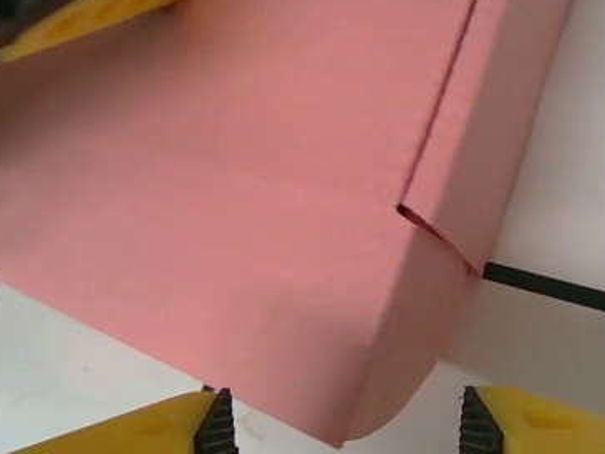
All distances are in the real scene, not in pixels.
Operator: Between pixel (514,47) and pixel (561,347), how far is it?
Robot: 6.0cm
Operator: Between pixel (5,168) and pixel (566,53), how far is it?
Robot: 14.1cm
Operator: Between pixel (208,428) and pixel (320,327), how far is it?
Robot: 3.2cm
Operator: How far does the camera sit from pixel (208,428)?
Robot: Estimated at 8.1cm.
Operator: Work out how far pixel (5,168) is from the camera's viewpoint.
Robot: The camera is 16.9cm from pixel (5,168).
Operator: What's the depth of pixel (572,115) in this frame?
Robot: That's 14.3cm.
